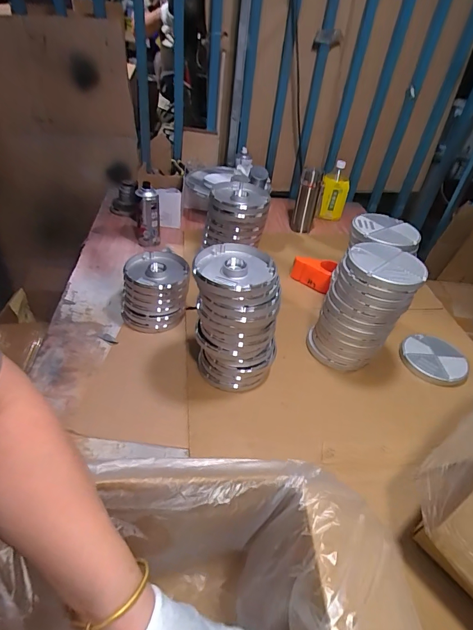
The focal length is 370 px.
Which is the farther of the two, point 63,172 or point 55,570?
point 63,172

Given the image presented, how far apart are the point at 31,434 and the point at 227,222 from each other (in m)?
0.59

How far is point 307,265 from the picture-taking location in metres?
0.93

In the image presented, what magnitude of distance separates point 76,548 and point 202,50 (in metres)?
1.22

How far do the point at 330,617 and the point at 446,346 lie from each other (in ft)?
2.19

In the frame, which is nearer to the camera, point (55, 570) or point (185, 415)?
point (55, 570)

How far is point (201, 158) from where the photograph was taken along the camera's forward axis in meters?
1.28

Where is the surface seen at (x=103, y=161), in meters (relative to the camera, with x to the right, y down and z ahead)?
(-0.436, -0.503, 1.206)

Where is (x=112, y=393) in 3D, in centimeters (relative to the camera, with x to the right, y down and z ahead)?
(-22.2, 14.0, 65.4)

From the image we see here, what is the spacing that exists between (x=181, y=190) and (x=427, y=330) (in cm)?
79.0

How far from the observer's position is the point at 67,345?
2.385 ft

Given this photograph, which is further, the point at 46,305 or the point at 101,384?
the point at 46,305

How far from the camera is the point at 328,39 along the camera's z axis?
1.10 m

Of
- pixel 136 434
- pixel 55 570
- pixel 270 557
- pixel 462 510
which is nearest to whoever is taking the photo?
pixel 55 570

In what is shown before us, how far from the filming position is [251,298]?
55.8cm

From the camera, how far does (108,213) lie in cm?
112.2

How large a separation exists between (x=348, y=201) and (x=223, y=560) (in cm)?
124.8

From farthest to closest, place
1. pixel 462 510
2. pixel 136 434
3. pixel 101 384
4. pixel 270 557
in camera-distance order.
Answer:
1. pixel 101 384
2. pixel 136 434
3. pixel 462 510
4. pixel 270 557

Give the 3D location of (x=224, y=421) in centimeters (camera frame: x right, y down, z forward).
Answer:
(-1.9, 18.0, 62.1)

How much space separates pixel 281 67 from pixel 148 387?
0.87 m

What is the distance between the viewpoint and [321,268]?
928mm

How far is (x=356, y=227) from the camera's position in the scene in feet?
2.46

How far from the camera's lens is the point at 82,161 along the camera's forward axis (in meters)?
1.23
